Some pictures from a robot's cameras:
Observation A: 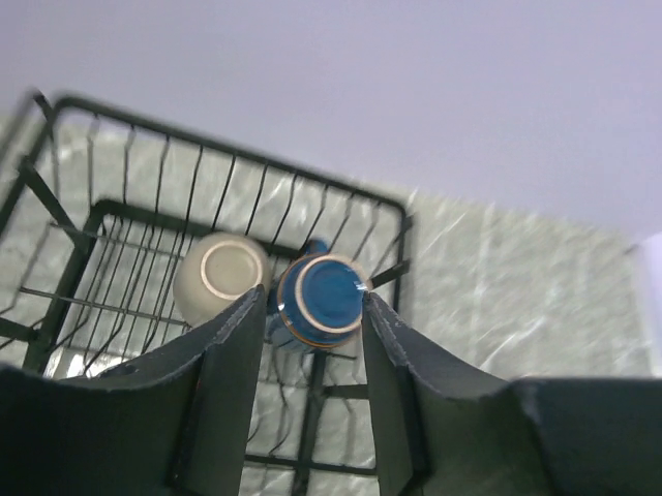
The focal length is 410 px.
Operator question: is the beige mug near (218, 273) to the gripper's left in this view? yes
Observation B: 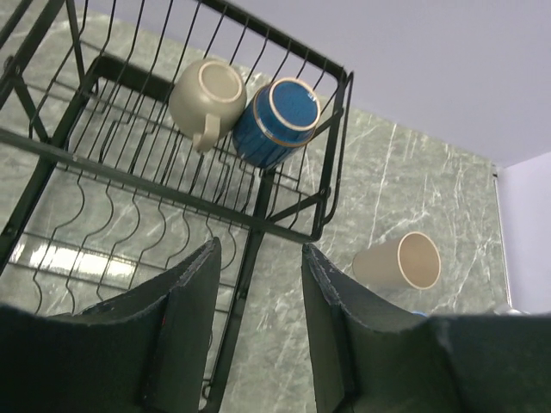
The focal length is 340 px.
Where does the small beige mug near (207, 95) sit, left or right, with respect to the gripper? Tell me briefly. Hmm, left.
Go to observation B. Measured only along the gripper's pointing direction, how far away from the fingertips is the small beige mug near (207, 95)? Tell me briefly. 0.171 m.
